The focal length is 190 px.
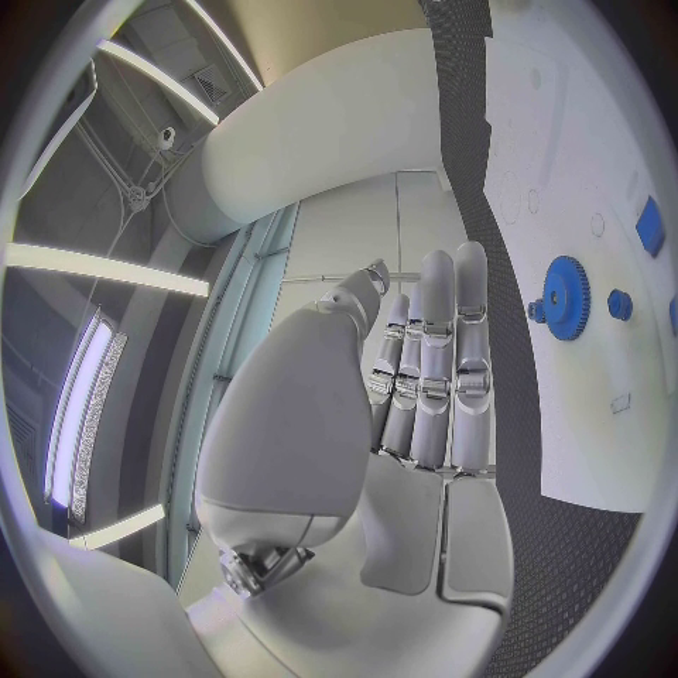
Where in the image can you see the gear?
(565,295)

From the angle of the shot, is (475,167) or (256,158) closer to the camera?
(475,167)

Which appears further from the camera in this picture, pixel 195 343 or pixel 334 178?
pixel 195 343

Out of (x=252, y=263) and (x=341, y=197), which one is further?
(x=252, y=263)

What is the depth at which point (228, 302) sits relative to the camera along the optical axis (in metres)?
1.71

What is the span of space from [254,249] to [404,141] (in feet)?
5.99

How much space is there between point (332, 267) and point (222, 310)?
1147 millimetres

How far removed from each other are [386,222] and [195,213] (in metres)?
1.65

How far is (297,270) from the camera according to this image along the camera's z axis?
4.765 ft

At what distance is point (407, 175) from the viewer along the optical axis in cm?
122.7

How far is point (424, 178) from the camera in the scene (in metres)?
1.17

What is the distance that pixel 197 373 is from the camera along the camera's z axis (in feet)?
4.54

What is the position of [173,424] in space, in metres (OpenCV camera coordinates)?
(-1.349, 0.534, 1.139)

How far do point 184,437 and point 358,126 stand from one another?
2119 millimetres

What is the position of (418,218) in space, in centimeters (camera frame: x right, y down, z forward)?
(51.1, -65.4, 112.5)

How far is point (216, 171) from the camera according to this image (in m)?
1.01

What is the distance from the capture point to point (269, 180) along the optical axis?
107.7 cm

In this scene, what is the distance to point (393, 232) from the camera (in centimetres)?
117.9
